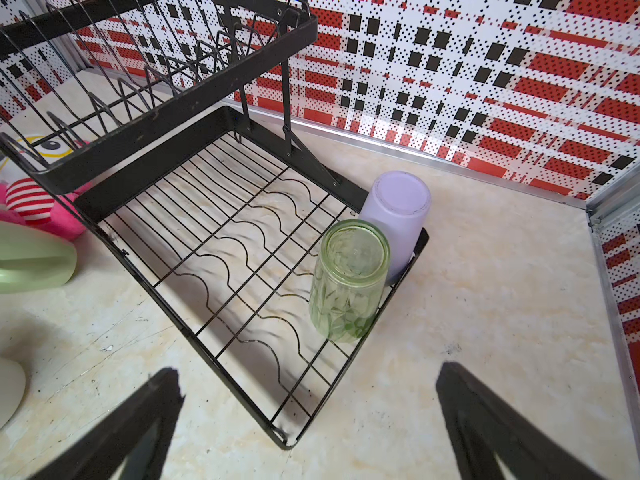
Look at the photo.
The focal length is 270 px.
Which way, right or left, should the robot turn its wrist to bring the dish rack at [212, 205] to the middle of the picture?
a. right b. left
b
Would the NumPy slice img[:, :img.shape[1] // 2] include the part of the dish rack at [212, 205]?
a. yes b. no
a
